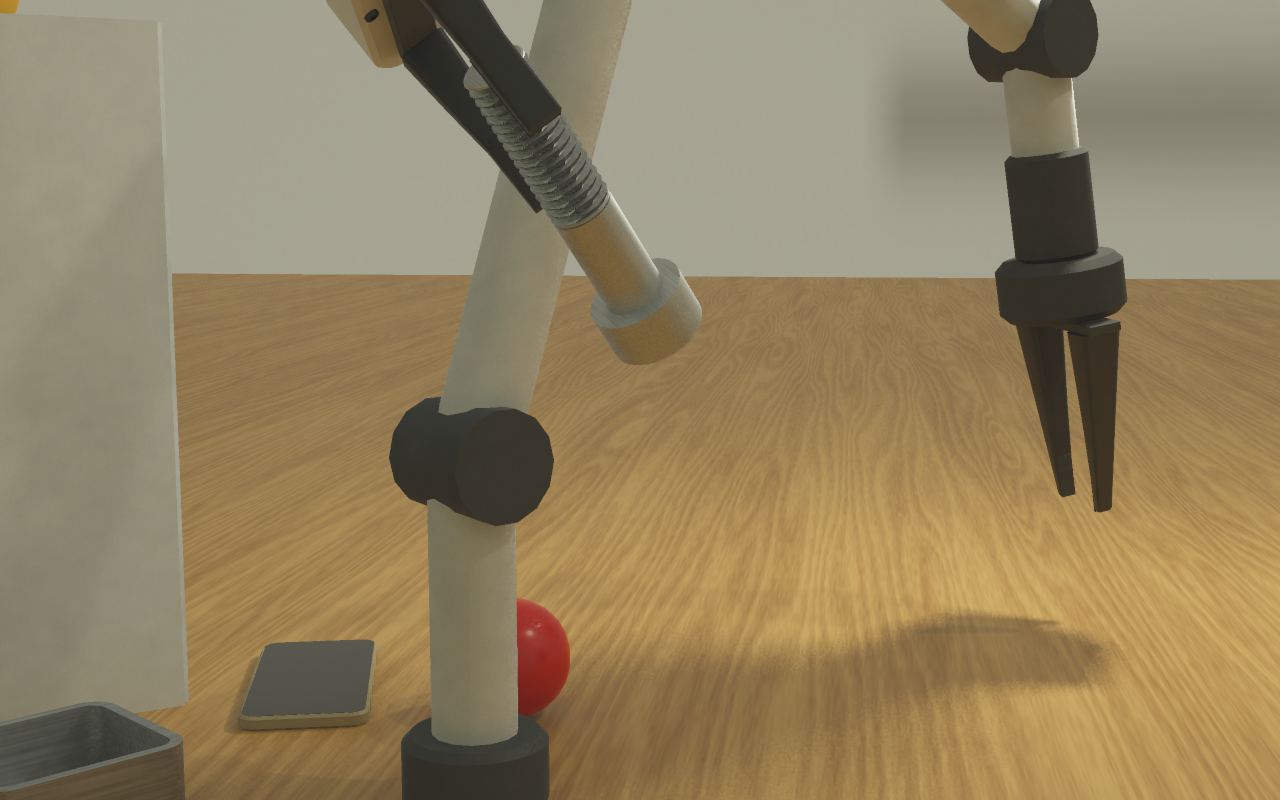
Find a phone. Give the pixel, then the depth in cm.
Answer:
[310, 686], 90.6 cm

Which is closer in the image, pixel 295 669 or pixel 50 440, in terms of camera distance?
pixel 50 440

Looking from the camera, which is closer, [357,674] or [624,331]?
[624,331]

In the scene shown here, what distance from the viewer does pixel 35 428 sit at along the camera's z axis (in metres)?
0.843

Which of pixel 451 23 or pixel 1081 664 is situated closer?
pixel 451 23

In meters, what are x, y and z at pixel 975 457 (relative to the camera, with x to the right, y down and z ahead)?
(0.357, 0.061, 1.710)

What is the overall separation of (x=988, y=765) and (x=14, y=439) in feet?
1.729

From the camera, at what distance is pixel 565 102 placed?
0.726 metres

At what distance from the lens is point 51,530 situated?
853mm

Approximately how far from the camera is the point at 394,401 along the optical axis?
216.4 centimetres

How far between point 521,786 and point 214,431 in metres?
1.264

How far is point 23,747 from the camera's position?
0.776 m

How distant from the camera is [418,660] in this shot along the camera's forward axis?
983 mm

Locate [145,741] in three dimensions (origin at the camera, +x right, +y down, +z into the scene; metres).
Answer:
(-0.236, 0.163, 0.767)

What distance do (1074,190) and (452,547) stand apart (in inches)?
18.39

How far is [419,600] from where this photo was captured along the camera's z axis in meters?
1.126

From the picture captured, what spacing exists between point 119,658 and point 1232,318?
304.0cm

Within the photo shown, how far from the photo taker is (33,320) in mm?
836
